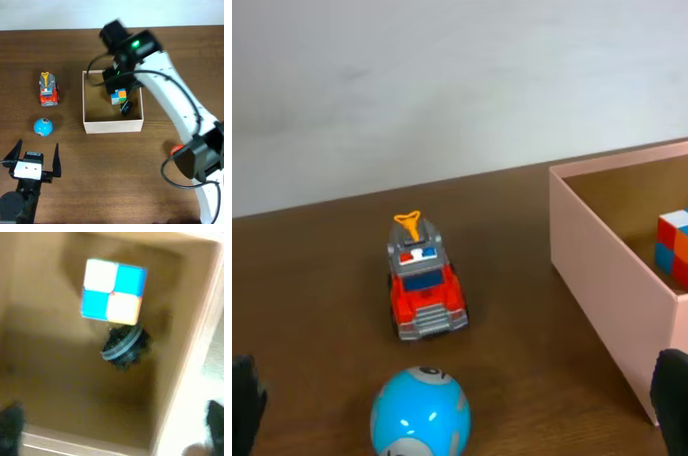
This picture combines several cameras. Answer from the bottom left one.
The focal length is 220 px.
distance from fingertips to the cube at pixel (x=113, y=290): 5 inches
